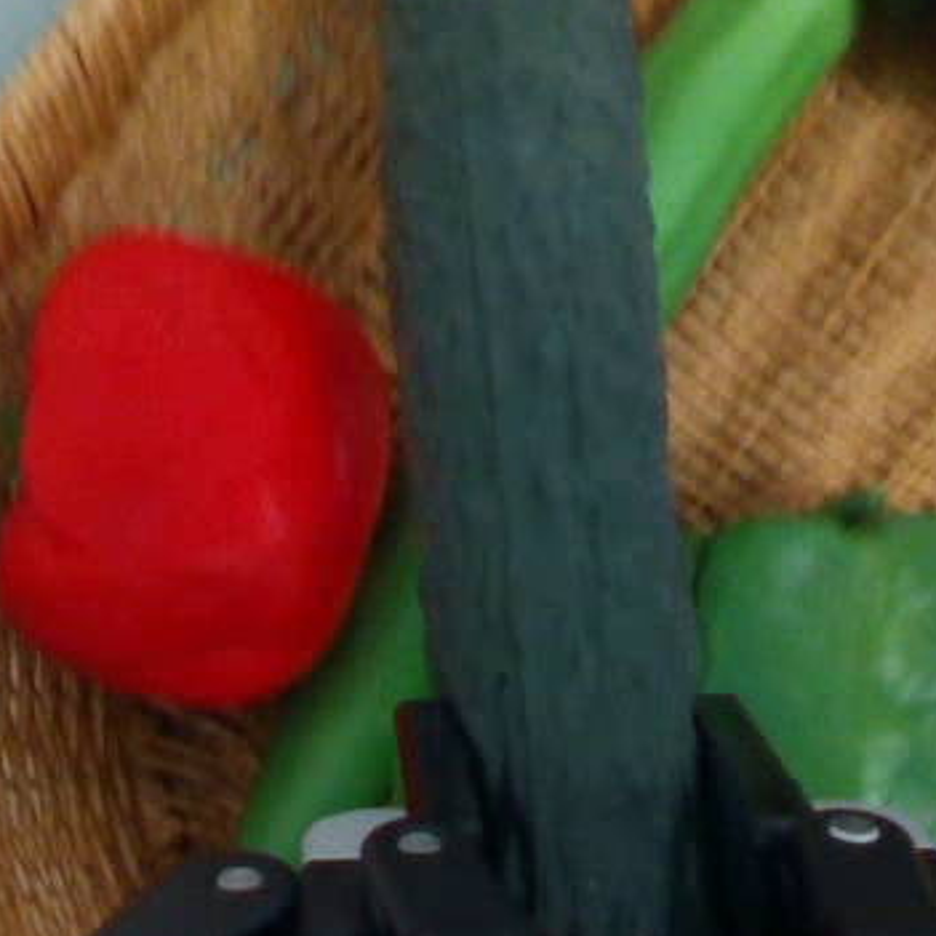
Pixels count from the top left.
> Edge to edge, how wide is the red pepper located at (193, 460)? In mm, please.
About 63 mm, judging by the image.
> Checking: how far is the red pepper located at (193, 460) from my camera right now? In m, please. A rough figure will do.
Somewhere near 0.26 m.
